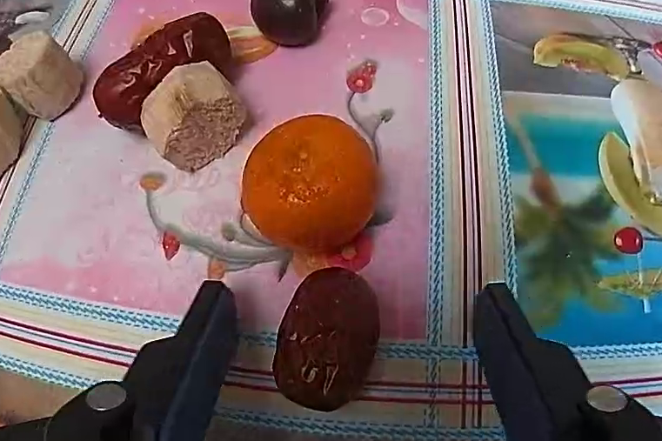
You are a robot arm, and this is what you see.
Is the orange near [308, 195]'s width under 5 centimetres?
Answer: Yes
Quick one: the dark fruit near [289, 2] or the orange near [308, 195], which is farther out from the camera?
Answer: It's the dark fruit.
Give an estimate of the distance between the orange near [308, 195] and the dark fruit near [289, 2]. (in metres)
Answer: My estimate is 0.074 metres.
